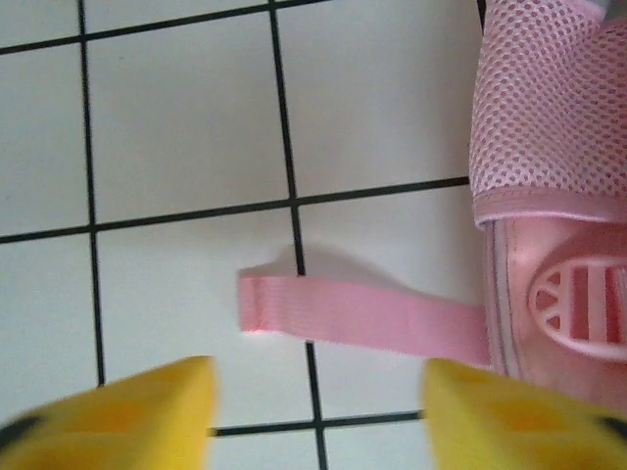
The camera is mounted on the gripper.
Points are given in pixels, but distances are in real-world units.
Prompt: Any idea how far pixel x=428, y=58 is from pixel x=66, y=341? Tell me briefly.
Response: 22.0 centimetres or so.

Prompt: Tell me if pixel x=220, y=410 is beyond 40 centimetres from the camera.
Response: No.

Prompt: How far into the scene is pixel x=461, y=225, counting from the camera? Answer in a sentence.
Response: Its depth is about 17.3 centimetres.

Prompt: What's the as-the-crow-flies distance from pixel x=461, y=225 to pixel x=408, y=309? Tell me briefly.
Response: roughly 4.5 centimetres

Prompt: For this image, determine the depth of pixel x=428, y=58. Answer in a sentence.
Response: The depth is 18.2 centimetres.

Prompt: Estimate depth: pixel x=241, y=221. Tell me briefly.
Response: Looks like 18.3 centimetres.

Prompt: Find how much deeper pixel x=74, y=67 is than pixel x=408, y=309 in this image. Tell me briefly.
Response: 2.7 centimetres farther.

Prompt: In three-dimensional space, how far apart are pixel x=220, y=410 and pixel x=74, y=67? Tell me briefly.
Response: Roughly 18.7 centimetres in a straight line.

